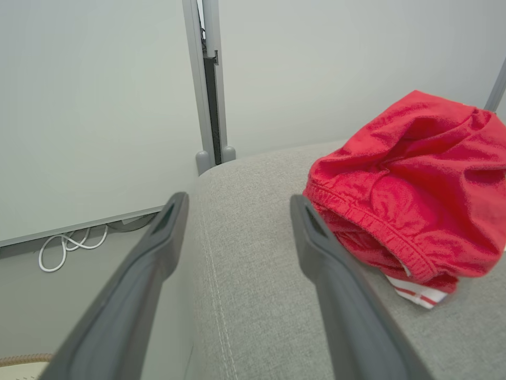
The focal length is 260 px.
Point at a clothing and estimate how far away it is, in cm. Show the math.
Location: (412, 190)
Edges: (371, 121), (491, 268)
Size in pixels = sqrt((491 - 371)^2 + (268 - 121)^2) = 190 px
Physical size ≈ 15.4 cm
Distance from the camera = focal length * physical size / size in pixels = 260 * 15.4 / 190 = 21.1 cm
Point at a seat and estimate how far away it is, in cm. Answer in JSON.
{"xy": [249, 295], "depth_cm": 24.5}
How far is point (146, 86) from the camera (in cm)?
61.2
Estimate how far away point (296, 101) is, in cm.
74.6
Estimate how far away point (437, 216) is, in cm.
20.7
